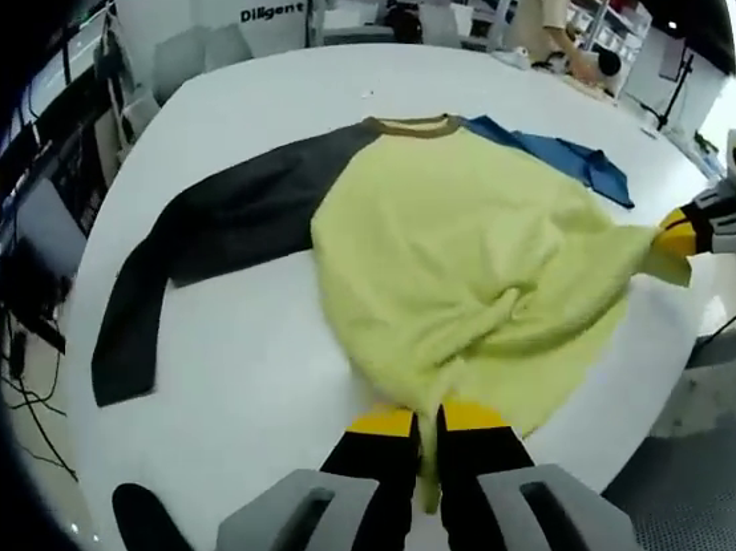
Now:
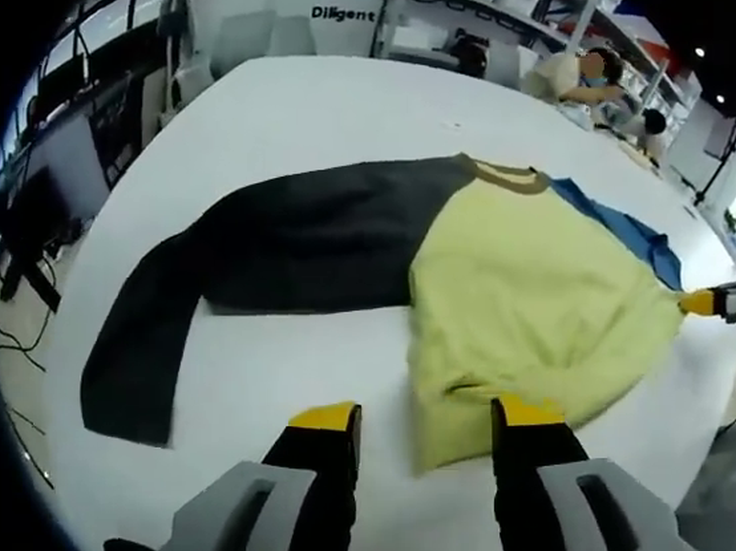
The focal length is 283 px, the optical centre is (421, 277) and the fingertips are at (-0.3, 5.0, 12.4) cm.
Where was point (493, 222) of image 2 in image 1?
[395, 166]
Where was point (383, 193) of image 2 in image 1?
[296, 168]
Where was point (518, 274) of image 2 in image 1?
[428, 214]
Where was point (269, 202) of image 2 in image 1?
[205, 197]
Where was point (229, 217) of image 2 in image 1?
[176, 216]
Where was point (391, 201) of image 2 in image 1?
[301, 173]
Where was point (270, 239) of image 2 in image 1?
[209, 223]
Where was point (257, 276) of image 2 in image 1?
[203, 252]
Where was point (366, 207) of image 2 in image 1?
[283, 183]
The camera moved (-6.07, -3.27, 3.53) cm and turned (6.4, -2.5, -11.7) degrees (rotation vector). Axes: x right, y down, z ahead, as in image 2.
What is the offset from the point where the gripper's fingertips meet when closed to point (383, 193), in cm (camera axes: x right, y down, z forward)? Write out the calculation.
Match in image 1: (296, 168)
Lens distortion: too large to triangulate
Depth ≈ 22.9 cm
Right of the camera ≈ -3.3 cm
Down from the camera ≈ -7.1 cm
Offset = (right, down, depth) − fingertips = (-3.3, -7.1, 22.9) − (-0.3, 5.0, 12.4) = (-3.0, -12.1, 10.5) cm
Between the fingers? no
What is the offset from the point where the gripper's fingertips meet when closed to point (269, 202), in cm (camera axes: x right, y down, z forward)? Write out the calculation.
Match in image 1: (205, 197)
Lens distortion: too large to triangulate
Depth ≈ 15.6 cm
Right of the camera ≈ -9.7 cm
Down from the camera ≈ -4.8 cm
Offset = (right, down, depth) − fingertips = (-9.7, -4.8, 15.6) − (-0.3, 5.0, 12.4) = (-9.4, -9.8, 3.2) cm
Between the fingers? no
